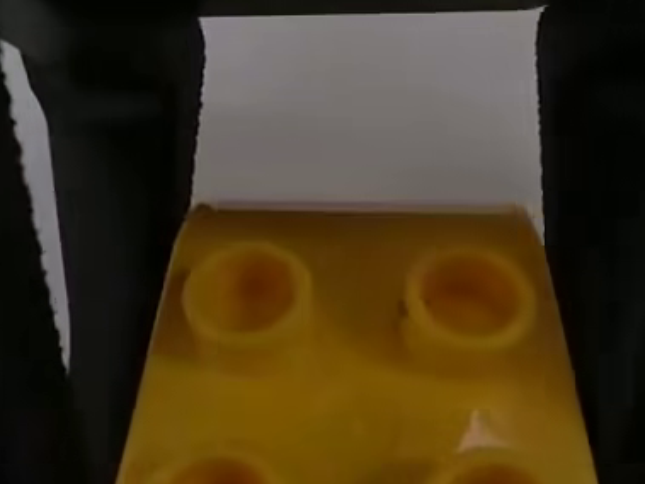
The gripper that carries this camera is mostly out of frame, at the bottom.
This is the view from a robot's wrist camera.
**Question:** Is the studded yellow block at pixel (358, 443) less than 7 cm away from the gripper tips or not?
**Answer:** Yes.

